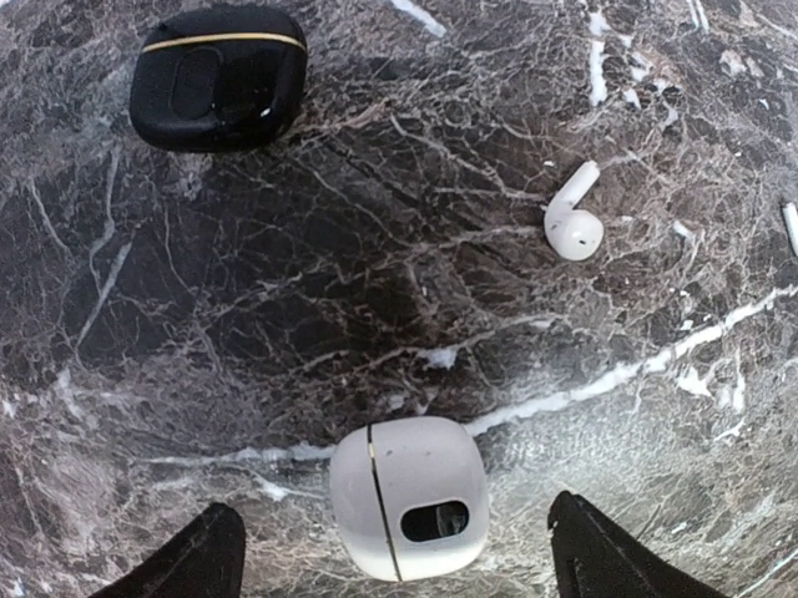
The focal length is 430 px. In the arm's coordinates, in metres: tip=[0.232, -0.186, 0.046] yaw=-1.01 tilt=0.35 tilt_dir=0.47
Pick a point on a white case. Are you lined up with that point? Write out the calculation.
White case: pixel (409, 498)
Spot straight below the gripper: (397, 502)
Error right in the image ≈ 0.003 m
Error up in the image ≈ 0.001 m
Image right, in the arm's axes = (cos(yaw), sin(yaw)) = (cos(-1.01), sin(-1.01)) = (0.532, -0.847)
Image up, in the arm's axes = (-sin(yaw), cos(yaw)) = (0.847, 0.532)
Move = error right × image right + error up × image up = 0.003 × (0.532, -0.847) + 0.001 × (0.847, 0.532) = (0.002, -0.002) m
New position = tip + move = (0.232, -0.186) + (0.002, -0.002) = (0.234, -0.188) m
Length of the move = √(0.002² + (-0.002)²) = 0.003 m
Lined up (within 0.02 m)? 0.003 < 0.02, so yes
